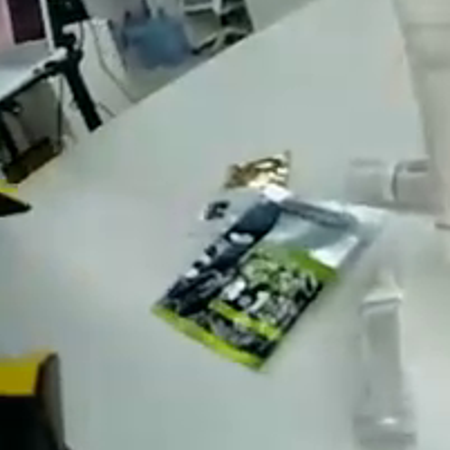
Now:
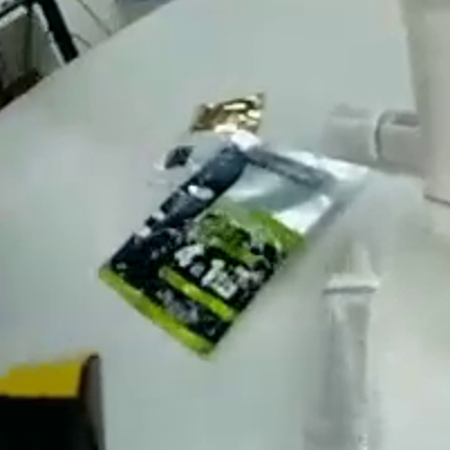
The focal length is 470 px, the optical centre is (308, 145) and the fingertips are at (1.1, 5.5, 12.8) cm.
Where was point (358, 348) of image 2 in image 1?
[390, 349]
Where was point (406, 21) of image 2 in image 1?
[416, 85]
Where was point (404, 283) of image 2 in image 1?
[424, 300]
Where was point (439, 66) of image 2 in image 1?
[441, 118]
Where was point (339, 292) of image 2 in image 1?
[371, 305]
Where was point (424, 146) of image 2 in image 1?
[433, 186]
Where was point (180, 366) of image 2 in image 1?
[233, 379]
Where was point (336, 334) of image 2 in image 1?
[371, 340]
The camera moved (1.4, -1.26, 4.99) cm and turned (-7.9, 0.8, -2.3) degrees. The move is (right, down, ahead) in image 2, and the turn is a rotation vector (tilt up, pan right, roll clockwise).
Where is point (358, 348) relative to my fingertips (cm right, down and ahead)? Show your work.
Match in image 1: (390, 349)
Lens distortion: large, but it mostly cancels out here
Corrected for the turn = (390, 349) rotated by (7.9, -0.8, 2.3) degrees = (373, 278)
Shift in y = 278 − 348 = -70 px
Pixels from centre = 278 − 145 = 133 px
Depth = (focal length × move down − pixels from centre × move ahead) / shift = (470 × (-1.26) − 133 × 4.99) / (-70) = (-592.2 − 663.67) / (-70) = -1255.87 / (-70) = 17.9 cm
Right of the camera ≈ 2.1 cm
Down from the camera ≈ 8.4 cm
Offset = (right, down, depth) − fingertips = (2.1, 8.4, 17.9) − (1.1, 5.5, 12.8) = (1.0, 2.9, 5.1) cm
Between the fingers? no
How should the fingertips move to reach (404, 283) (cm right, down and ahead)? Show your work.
Match in image 1: (424, 300)
Lens distortion: too large to triangulate
Depth ≈ 23.9 cm
Right of the camera ≈ 5.1 cm
Down from the camera ≈ 7.3 cm
Offset = (right, down, depth) − fingertips = (5.1, 7.3, 23.9) − (1.1, 5.5, 12.8) = (4.0, 1.8, 11.1) cm
Between the fingers? no
